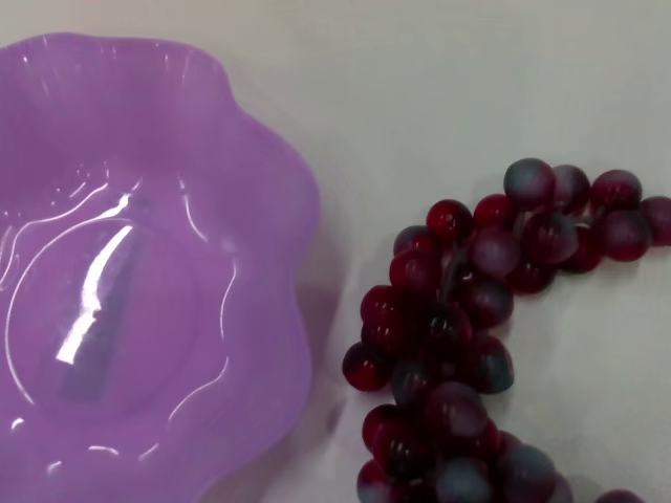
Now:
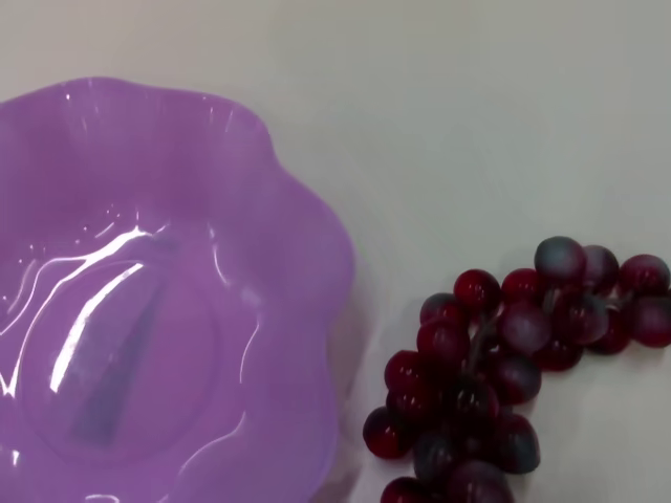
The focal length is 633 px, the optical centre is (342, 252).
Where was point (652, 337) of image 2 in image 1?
[622, 252]
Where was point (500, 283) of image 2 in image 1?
[472, 211]
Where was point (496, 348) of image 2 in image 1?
[469, 276]
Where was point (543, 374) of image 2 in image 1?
[515, 296]
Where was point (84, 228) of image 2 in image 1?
[57, 190]
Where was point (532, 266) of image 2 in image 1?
[502, 191]
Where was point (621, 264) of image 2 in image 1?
[592, 182]
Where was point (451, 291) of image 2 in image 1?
[423, 223]
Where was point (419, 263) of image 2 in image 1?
[390, 199]
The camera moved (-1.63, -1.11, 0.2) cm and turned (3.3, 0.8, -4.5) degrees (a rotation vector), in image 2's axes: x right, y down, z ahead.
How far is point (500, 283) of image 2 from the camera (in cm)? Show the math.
Same point in image 1: (472, 211)
Lens distortion: small
Without the rotation = (472, 211) rotated by (-3.3, -0.8, 4.5) degrees = (464, 257)
Parallax in x = 464 − 500 = -36 px
Pixels from centre = 464 − 342 = 122 px
Depth = (focal length × move right − pixels from centre × move ahead) / parallax = (633 × (-1.63) − 122 × 0.2) / (-36) = (-1031.79 − 24.4) / (-36) = -1056.19 / (-36) = 29.3 cm
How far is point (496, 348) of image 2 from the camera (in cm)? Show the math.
Same point in image 1: (469, 276)
Lens distortion: small
Without the rotation = (469, 276) rotated by (-3.3, -0.8, 4.5) degrees = (457, 322)
Parallax in x = 457 − 496 = -39 px
Pixels from centre = 457 − 342 = 115 px
Depth = (focal length × move right − pixels from centre × move ahead) / parallax = (633 × (-1.63) − 115 × 0.2) / (-39) = (-1031.79 − 23) / (-39) = -1054.79 / (-39) = 27.0 cm
